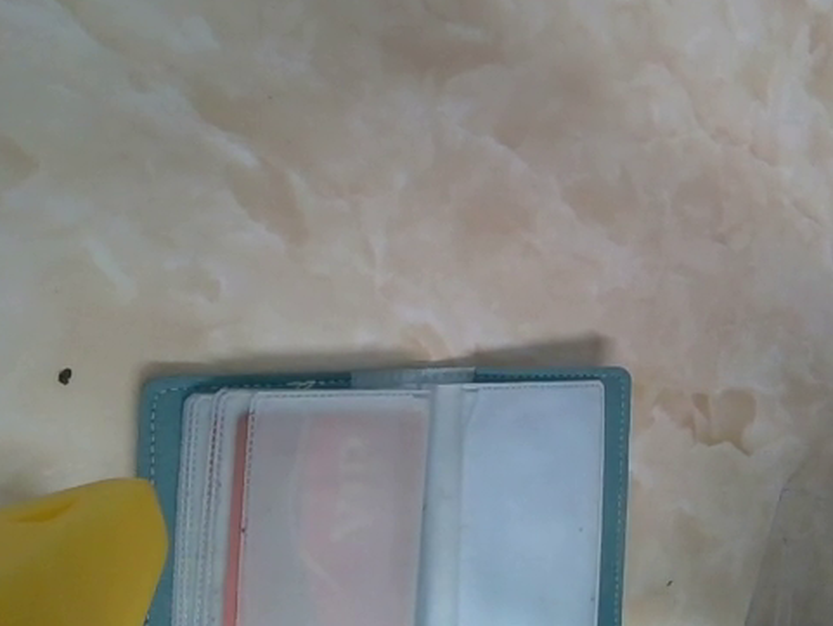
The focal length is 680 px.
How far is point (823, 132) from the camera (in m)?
0.324
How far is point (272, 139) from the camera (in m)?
0.200
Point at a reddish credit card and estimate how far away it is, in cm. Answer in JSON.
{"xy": [324, 526], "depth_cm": 19.7}
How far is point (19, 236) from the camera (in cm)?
17.0
